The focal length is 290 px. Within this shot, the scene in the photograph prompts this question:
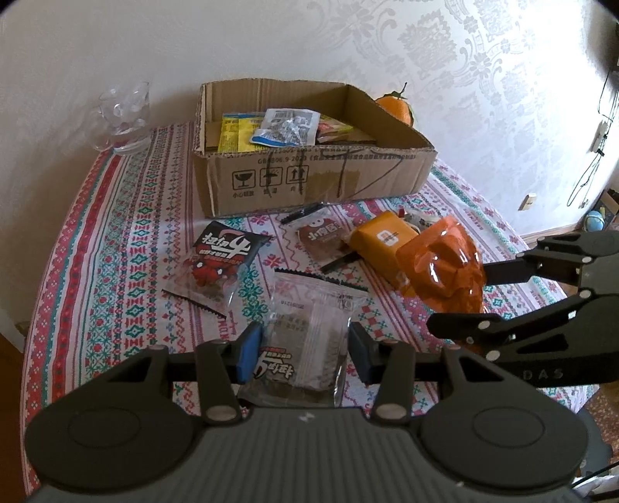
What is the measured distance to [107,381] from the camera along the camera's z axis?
0.202ft

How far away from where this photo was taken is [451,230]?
0.188 metres

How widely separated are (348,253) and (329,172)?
78 millimetres

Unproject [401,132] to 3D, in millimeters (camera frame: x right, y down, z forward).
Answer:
(123, -166, 339)

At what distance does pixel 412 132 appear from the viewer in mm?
319

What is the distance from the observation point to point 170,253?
231 millimetres

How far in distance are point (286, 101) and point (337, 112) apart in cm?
9.5

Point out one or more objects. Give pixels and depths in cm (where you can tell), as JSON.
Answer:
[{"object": "table", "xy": [97, 271], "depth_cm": 20.7}, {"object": "glass mug", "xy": [124, 116]}, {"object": "cardboard box", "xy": [310, 182], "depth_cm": 26.5}]

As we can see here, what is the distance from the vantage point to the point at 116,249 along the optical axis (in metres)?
0.223

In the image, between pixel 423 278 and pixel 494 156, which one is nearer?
pixel 423 278

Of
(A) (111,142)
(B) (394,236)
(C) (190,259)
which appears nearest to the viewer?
(C) (190,259)

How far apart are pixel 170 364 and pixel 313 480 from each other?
6.4cm

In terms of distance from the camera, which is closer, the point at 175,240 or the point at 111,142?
the point at 175,240

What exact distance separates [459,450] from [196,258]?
0.208 metres

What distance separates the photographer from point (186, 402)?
0.152m

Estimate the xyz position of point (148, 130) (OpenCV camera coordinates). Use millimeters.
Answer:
(-242, -198, 361)

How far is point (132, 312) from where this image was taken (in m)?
0.189

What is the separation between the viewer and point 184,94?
380mm
